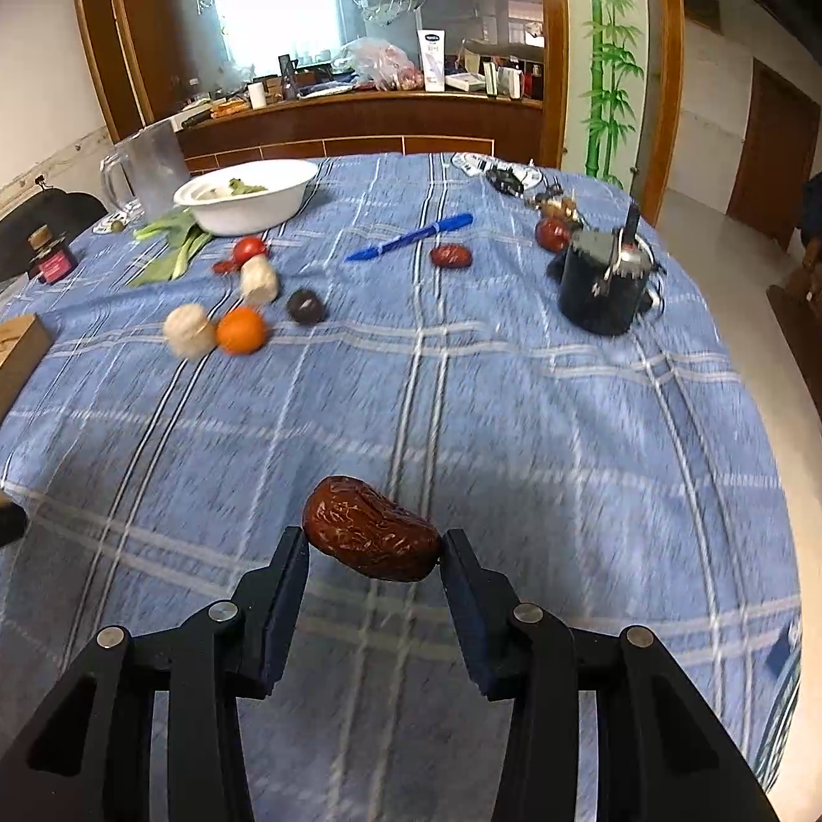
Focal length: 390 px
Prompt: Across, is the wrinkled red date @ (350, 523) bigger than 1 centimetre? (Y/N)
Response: Y

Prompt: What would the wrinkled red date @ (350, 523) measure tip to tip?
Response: Judging from the image, the wrinkled red date @ (350, 523) is about 4.4 centimetres long.

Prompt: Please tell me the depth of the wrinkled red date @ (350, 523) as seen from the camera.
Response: By my estimate, the wrinkled red date @ (350, 523) is 11.1 centimetres from the camera.

